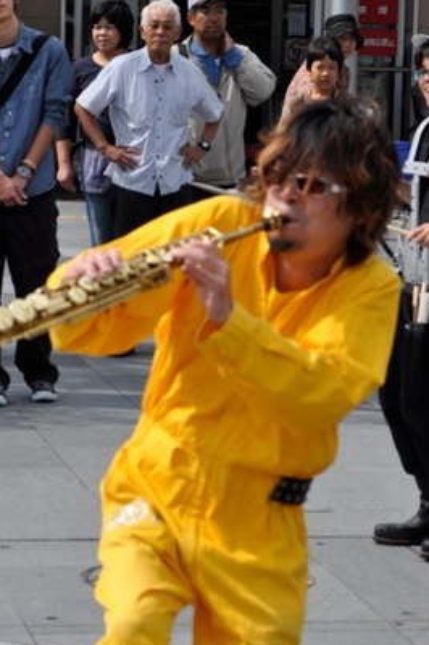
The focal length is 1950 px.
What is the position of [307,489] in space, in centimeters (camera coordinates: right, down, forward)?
(18, 32, 379)

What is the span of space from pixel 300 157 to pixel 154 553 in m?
0.78

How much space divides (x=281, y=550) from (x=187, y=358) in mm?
404

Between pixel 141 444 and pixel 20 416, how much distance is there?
17.8 ft

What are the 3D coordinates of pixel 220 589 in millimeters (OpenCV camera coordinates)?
(10, 494, 3623)

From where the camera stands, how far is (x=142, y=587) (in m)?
3.57

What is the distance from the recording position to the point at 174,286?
368cm

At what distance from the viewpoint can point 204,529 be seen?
3.64m

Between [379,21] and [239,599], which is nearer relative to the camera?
[239,599]

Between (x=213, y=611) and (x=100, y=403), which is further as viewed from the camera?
(x=100, y=403)

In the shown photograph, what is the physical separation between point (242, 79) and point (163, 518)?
748 cm

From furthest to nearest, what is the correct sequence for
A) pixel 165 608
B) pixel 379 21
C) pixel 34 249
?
pixel 379 21 > pixel 34 249 > pixel 165 608

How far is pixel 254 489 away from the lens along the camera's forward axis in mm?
3669

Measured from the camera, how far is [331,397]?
11.4 ft

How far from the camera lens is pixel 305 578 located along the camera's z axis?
12.3 feet

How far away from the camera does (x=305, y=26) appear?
19.8m

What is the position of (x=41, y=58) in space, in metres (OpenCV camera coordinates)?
(-0.83, -1.26, 9.31)

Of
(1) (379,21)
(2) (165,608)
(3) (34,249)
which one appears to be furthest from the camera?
(1) (379,21)

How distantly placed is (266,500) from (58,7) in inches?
667

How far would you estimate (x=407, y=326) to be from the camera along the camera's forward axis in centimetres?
680

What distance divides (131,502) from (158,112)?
21.8 feet

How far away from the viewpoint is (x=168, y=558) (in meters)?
3.64
